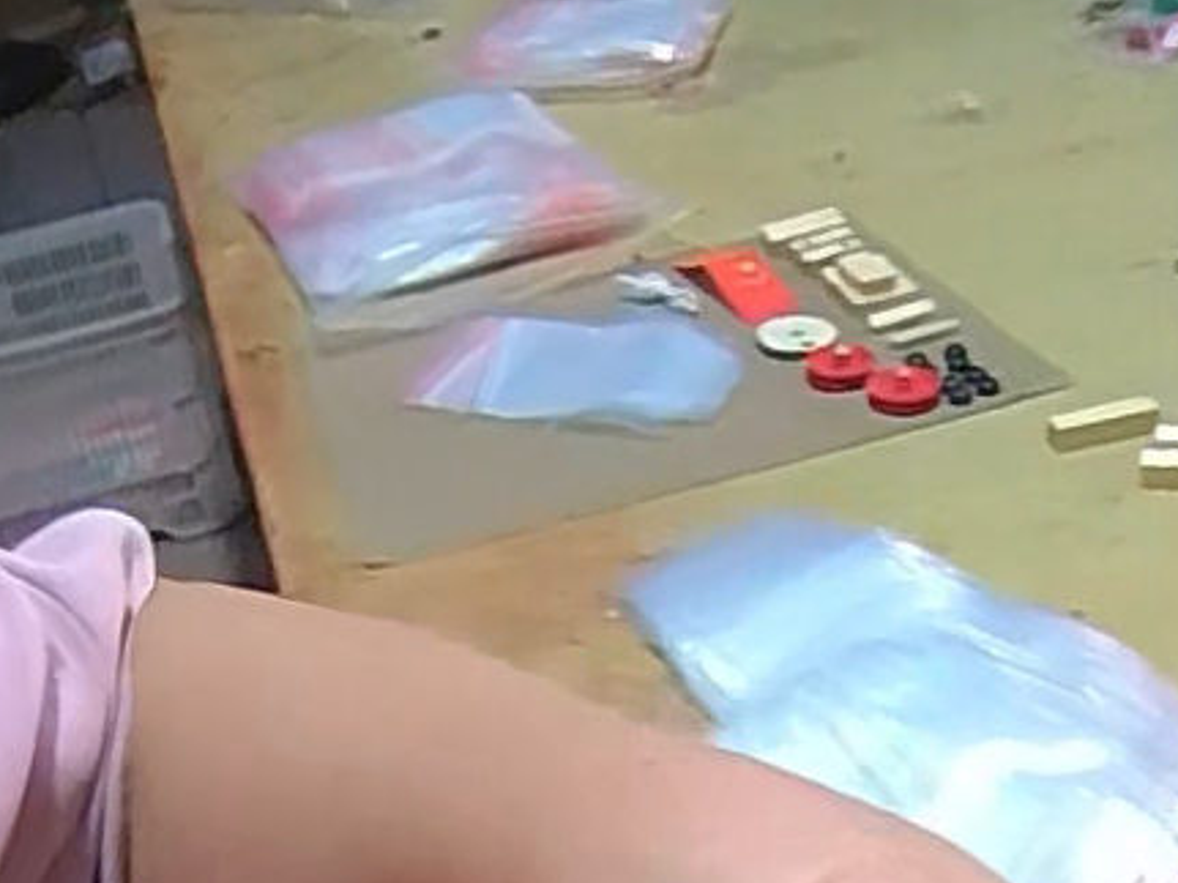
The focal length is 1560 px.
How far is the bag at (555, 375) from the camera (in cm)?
69.4
